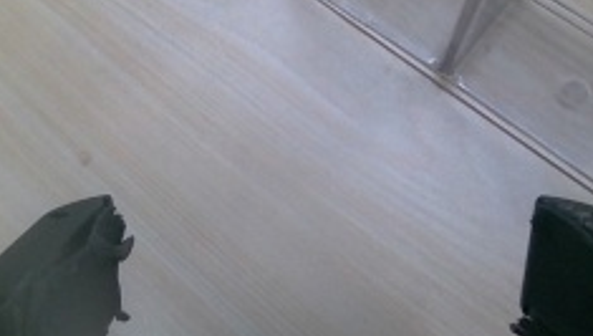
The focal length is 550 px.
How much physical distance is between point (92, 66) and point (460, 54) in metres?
0.15

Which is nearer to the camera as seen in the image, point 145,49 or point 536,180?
point 536,180

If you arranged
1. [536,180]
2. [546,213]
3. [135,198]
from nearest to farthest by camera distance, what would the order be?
[546,213]
[536,180]
[135,198]

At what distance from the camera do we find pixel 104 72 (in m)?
0.23

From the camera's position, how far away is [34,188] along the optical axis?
0.738 ft

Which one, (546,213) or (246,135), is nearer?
(546,213)

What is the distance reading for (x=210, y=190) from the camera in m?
0.21

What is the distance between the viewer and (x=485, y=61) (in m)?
0.20

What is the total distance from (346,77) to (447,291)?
8.7cm

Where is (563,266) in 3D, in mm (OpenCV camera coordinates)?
(42, 16, 87)

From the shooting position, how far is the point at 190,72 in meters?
0.22

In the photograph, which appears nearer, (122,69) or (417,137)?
(417,137)

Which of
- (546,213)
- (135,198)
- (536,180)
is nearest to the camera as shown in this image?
(546,213)

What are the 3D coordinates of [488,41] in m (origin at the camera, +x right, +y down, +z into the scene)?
(0.070, -0.046, 0.205)

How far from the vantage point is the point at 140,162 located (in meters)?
0.22

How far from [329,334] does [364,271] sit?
26 millimetres

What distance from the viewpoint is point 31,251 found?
0.07m

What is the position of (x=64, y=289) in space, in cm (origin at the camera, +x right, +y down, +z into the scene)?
(-3.2, 1.7, 7.3)

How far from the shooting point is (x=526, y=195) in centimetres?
19.5

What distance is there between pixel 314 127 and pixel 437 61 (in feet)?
0.17

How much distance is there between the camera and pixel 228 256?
0.21 meters

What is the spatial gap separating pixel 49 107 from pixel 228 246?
0.10 meters

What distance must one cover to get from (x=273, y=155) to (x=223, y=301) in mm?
59
